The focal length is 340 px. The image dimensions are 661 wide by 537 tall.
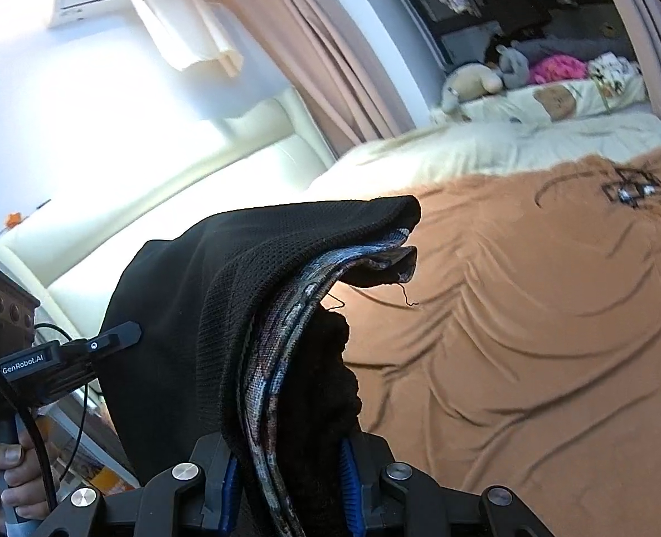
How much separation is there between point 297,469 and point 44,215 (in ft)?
3.92

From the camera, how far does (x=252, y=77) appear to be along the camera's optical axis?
61.88 inches

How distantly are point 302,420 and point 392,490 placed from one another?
1.15 inches

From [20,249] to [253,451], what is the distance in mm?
1151

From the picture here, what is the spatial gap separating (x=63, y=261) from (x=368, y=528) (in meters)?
1.18

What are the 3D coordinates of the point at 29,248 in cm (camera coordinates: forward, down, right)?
(79.9, -10.2, -89.9)

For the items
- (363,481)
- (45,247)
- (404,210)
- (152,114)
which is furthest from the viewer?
(152,114)

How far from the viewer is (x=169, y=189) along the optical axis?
1217 millimetres

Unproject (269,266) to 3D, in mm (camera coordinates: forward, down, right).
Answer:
(88, -1, -15)

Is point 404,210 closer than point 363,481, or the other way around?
point 363,481

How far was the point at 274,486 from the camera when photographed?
7.4cm

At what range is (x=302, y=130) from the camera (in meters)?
1.65

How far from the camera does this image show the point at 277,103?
1.65 meters

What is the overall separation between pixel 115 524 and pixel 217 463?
0.03 m

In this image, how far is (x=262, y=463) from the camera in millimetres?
74

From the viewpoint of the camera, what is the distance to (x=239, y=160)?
4.977 ft

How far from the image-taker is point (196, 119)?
55.80 inches

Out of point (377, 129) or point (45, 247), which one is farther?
point (377, 129)

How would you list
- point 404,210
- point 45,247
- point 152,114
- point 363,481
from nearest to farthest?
point 363,481 → point 404,210 → point 45,247 → point 152,114

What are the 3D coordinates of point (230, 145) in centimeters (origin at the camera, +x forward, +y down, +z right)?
(150.0, -56.5, -43.2)

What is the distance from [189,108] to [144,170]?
1.385ft

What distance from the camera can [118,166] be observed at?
3.642 ft

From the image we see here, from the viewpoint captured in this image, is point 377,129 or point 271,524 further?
point 377,129
